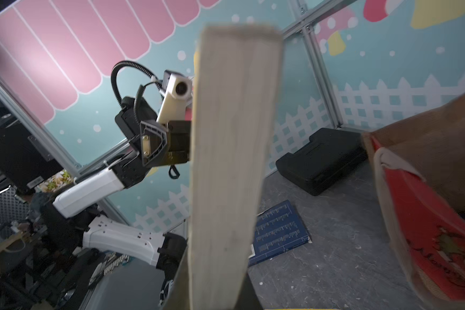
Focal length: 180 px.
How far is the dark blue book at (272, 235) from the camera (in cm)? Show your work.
Real size ≈ 12.5 cm
Endpoints: (262, 212), (280, 253)
Size in the image = √((280 − 262)² + (253 − 212)²) = 45 px
Distance = focal length × real size / size in the image = 180 × 12.5 / 45 = 50.0 cm
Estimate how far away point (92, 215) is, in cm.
45.9
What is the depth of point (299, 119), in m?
0.795
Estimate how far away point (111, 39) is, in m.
0.620
